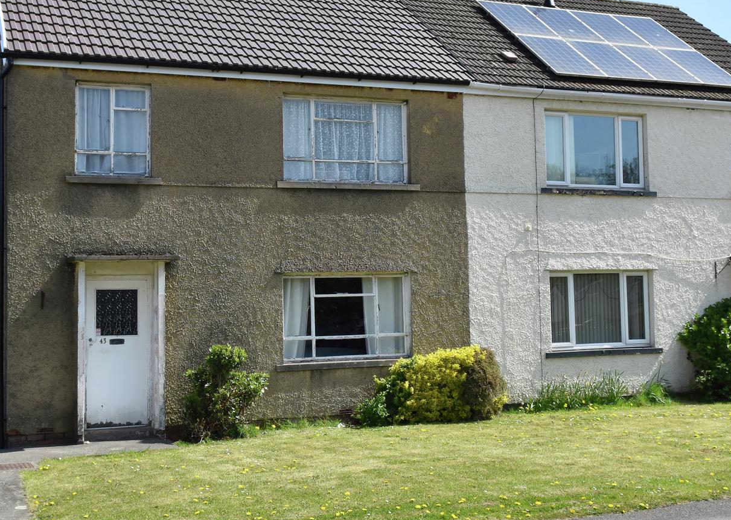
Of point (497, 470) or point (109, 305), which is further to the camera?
point (109, 305)

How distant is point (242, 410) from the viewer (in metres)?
13.6

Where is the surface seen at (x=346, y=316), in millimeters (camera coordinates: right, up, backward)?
(-302, -903, -15349)

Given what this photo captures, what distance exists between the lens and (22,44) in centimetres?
1320

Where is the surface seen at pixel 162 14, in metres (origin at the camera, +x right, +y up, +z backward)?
(-3.27, 3.95, -15.28)

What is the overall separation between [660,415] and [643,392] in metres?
1.84

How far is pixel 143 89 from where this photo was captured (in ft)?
46.3

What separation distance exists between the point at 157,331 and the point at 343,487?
5.06 metres

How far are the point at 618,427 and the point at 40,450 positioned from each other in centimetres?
811

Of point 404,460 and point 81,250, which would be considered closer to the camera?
point 404,460

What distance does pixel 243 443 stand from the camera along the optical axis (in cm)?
1284

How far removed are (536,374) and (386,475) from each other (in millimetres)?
6845

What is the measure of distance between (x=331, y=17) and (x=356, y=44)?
3.81ft

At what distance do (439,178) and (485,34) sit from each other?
398 centimetres

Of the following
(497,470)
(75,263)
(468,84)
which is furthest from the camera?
(468,84)

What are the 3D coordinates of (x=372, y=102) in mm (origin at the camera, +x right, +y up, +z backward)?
(108, 2587, -15670)

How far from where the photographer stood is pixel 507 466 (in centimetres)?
1074

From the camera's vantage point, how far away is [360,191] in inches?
603

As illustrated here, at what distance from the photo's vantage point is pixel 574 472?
10402 mm

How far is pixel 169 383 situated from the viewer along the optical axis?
1375 centimetres

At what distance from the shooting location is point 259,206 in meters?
14.6

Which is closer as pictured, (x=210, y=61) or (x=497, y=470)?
(x=497, y=470)

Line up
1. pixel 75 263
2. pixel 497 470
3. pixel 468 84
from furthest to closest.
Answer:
pixel 468 84 → pixel 75 263 → pixel 497 470
